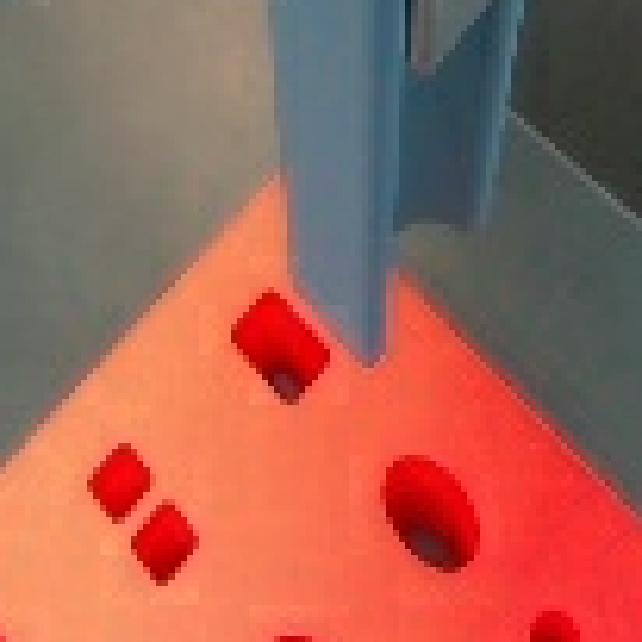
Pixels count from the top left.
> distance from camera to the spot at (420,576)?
Approx. 34.2 centimetres
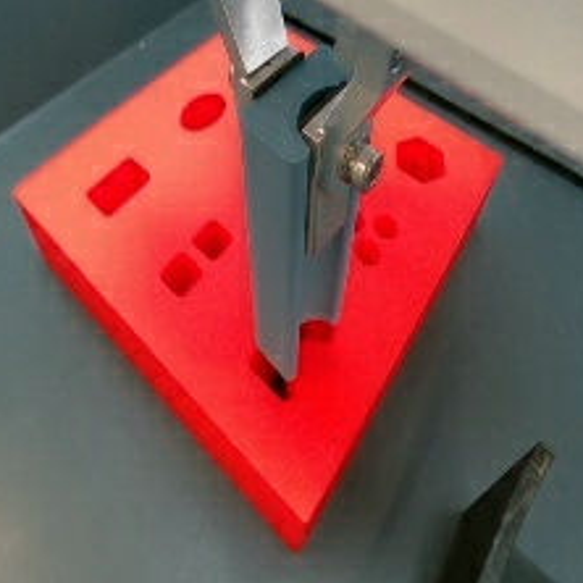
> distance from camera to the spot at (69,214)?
Approx. 23.7 centimetres
